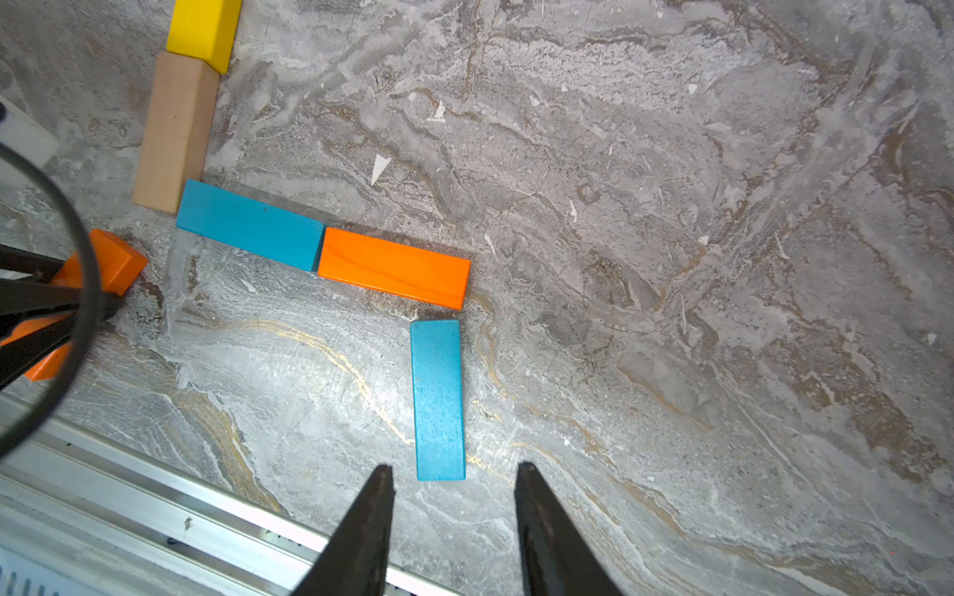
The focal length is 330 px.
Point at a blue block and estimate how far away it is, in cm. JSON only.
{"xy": [260, 228], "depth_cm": 21.1}
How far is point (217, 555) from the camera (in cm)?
21.9
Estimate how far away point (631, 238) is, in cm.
20.8
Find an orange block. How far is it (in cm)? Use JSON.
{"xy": [425, 276], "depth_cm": 20.1}
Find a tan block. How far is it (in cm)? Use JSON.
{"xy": [187, 79], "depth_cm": 20.9}
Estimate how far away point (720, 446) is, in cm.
19.3
